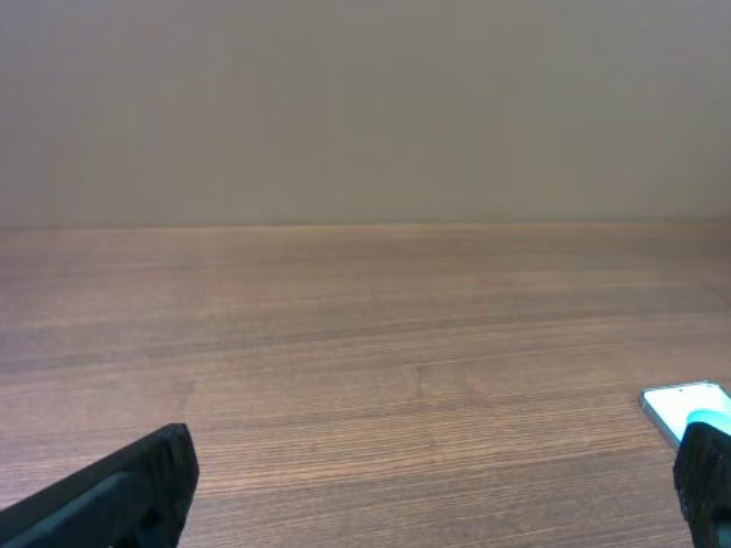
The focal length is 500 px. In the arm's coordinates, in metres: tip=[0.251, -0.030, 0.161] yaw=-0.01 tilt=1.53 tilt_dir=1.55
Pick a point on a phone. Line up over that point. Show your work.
Phone: pixel (698, 402)
Spot straight below the gripper: below the picture
Offset right in the picture ≈ 0.206 m
Offset up in the picture ≈ 0.206 m
Picture right, in the arm's axes = (cos(yaw), sin(yaw)) = (cos(-0.01), sin(-0.01)) = (1.000, -0.010)
Picture up, in the arm's axes = (-sin(yaw), cos(yaw)) = (0.010, 1.000)
Move = offset right × picture right + offset up × picture up = 0.206 × (1.000, -0.010) + 0.206 × (0.010, 1.000) = (0.208, 0.204) m
Goal = tip + move = (0.251, -0.030) + (0.208, 0.204) = (0.459, 0.174) m
Distance to move = √(0.208² + 0.204²) = 0.291 m
Lined up before moving (within 0.02 m)? 0.291 ≥ 0.02, so no
